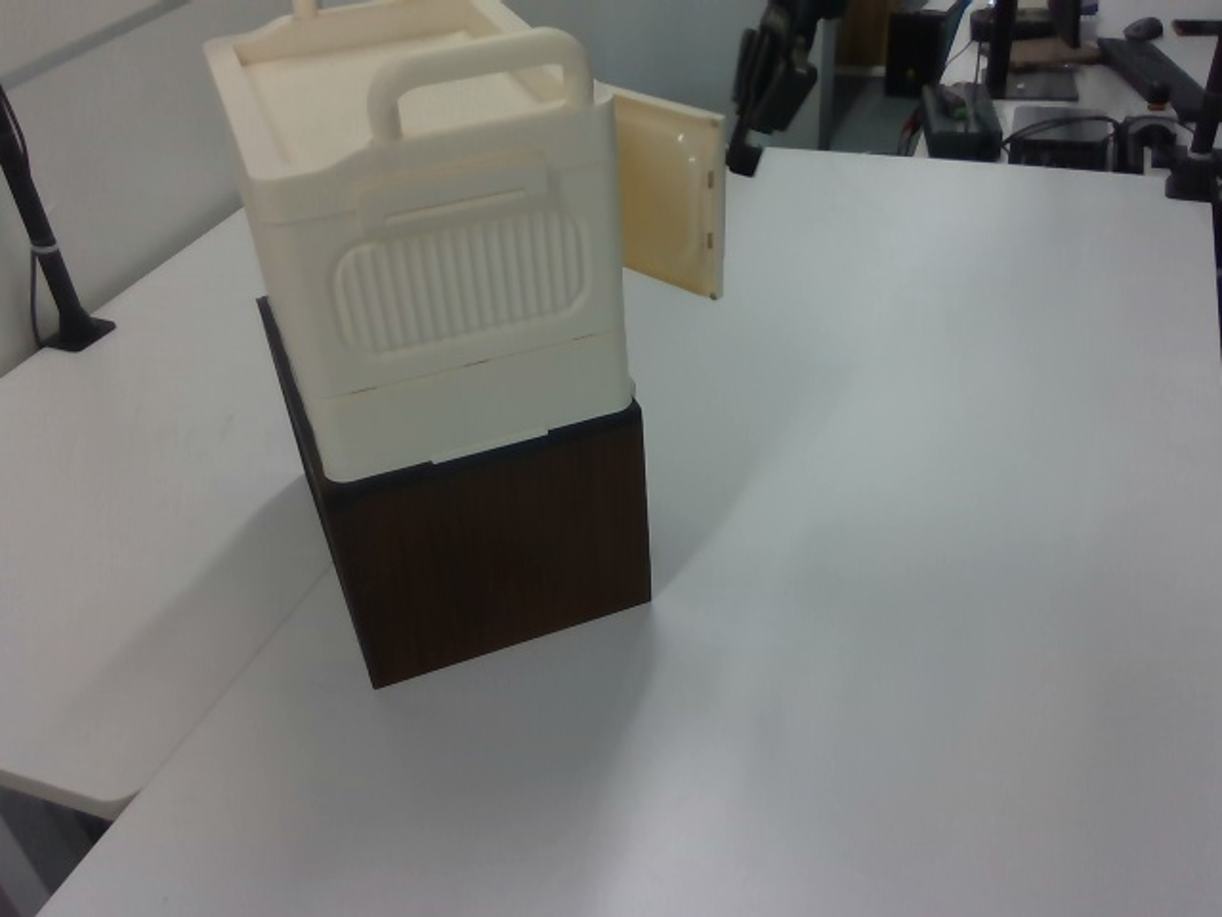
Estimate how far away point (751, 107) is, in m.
0.890
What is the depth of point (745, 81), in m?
0.907
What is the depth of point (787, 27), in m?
0.849
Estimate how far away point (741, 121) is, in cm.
92.3
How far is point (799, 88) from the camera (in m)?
0.848
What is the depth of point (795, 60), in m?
0.840
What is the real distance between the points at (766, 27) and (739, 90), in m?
0.056
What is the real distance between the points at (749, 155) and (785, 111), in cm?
4.7
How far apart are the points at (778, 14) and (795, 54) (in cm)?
5.3
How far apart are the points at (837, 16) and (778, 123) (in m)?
0.085
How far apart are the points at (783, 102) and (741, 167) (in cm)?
6.8
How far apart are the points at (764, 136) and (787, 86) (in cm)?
5.8
